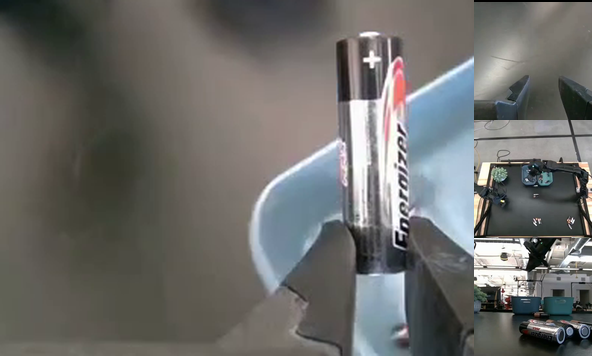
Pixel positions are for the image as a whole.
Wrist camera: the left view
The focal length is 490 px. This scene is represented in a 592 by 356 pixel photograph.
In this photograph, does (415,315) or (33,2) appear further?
(33,2)

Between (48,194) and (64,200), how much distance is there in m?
0.014

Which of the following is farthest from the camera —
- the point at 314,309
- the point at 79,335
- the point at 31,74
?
the point at 31,74

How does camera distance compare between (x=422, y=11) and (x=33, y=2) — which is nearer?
(x=422, y=11)

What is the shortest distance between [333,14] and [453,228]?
184 mm

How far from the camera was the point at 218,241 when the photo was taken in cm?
33.5

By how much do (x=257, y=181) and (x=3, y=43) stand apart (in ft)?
0.833

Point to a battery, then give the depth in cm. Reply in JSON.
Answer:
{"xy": [375, 146], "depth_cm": 9.6}

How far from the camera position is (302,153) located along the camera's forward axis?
1.112 ft

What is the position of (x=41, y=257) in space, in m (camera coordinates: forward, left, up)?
(0.364, 0.133, -0.054)

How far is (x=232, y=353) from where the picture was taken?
3.6 centimetres

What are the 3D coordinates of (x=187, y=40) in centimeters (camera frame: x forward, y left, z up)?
(39.2, 3.8, 10.8)

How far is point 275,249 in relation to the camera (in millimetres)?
278

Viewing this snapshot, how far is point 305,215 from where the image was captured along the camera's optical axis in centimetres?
31.1

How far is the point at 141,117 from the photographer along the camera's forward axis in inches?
14.96

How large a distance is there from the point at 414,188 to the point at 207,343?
16.5 centimetres

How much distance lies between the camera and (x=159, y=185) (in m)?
0.359

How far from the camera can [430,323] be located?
75mm
